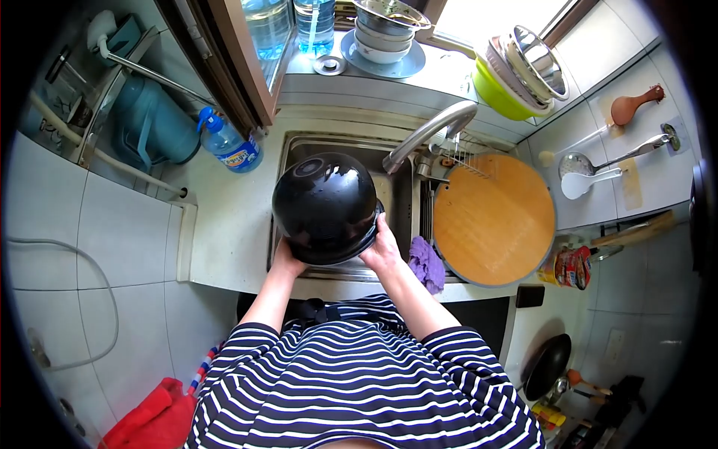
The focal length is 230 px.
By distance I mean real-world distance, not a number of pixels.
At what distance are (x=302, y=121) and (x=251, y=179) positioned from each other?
0.774 feet

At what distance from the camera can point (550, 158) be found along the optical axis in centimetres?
49.3

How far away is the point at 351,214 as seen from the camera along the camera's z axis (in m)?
0.433

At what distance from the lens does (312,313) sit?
0.437m

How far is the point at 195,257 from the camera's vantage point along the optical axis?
55.3cm

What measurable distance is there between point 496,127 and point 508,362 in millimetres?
847

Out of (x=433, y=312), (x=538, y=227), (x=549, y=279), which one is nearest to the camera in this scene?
(x=433, y=312)

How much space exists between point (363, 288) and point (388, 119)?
47.7cm

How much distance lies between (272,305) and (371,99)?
56.8cm

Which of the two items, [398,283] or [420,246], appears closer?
[398,283]

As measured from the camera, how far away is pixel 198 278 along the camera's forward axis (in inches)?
21.06

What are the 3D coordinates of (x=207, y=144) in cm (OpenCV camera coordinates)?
(-37.0, -18.7, 47.4)

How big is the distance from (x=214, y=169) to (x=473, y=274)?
85.1 centimetres

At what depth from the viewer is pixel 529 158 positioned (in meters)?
0.593

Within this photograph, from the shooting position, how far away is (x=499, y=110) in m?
0.477

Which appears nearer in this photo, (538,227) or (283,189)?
(283,189)

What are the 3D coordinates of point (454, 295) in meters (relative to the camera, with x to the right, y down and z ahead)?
(0.294, 0.225, 0.600)

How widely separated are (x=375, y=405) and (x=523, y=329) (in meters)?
0.766

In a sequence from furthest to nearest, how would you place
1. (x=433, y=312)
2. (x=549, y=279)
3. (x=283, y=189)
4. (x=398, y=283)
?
(x=549, y=279) → (x=283, y=189) → (x=398, y=283) → (x=433, y=312)

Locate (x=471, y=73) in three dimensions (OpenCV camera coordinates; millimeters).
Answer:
(304, -375, 449)

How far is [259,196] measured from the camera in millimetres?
609

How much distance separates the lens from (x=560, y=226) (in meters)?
0.460

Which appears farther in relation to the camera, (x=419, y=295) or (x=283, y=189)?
(x=283, y=189)
